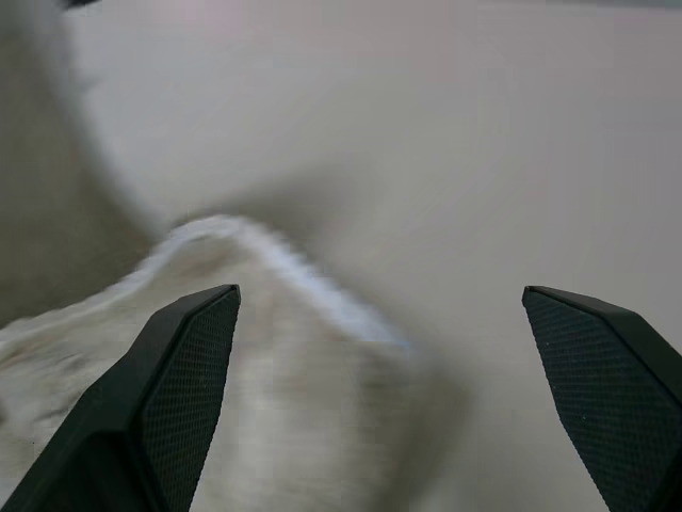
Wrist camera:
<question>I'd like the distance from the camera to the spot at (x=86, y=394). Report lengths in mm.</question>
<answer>The depth is 61 millimetres.</answer>
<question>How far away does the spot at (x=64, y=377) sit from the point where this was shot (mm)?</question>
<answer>Somewhere near 164 millimetres.</answer>
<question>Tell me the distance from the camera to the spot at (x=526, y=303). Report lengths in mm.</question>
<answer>100 millimetres or so.</answer>
